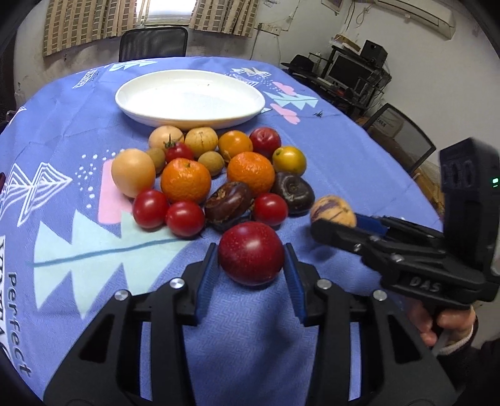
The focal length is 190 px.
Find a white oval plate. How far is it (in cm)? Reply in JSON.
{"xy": [186, 99], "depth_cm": 30.1}
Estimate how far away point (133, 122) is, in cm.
22.9
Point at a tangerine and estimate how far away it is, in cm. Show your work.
Pixel: (250, 168)
Opposite edges: (231, 159), (272, 185)
Apparent size = sqrt((272 - 231)^2 + (185 - 159)^2) = 49 px
True size: about 4.5 cm
Depth = focal length * true size / apparent size = 190 * 4.5 / 49 = 17.4 cm
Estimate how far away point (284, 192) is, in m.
0.19
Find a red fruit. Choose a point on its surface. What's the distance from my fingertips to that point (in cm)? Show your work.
Where the fingertips would meet: pixel (249, 248), depth: about 13.1 cm
Red fruit: pixel (250, 248), depth: about 10.5 cm
Ahead = object depth - fingertip depth = 10.5 - 13.1 = -2.6 cm
Right of the fingertips: about 0.1 cm
Down from the fingertips: about -0.7 cm
Distance = sqrt(ahead^2 + right^2 + down^2) = sqrt((-2.6)^2 + 0.1^2 + (-0.7)^2) = 2.7 cm
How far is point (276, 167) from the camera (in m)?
0.21
